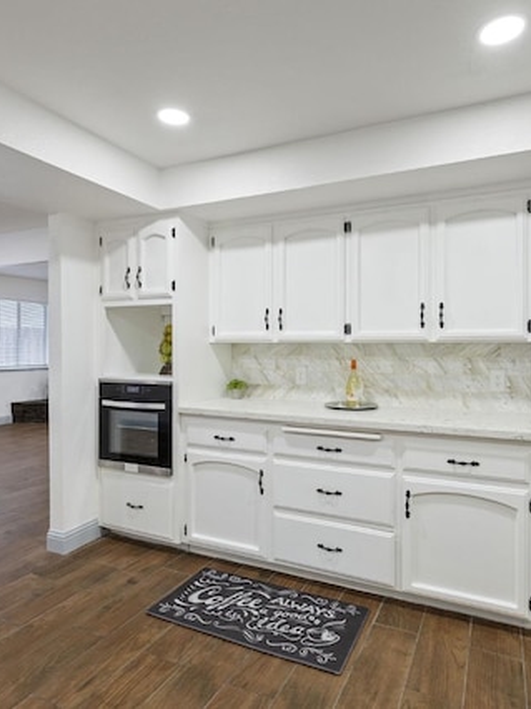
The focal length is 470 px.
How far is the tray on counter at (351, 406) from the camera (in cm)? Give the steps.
Opposite edges: (324, 405), (378, 407)
Actual span: about 32.9 cm
Span in the image = sqrt((378 - 324)^2 + (407 - 405)^2) = 54 px
Depth = focal length * actual span / span in the image = 470 * 32.9 / 54 = 286.4 cm
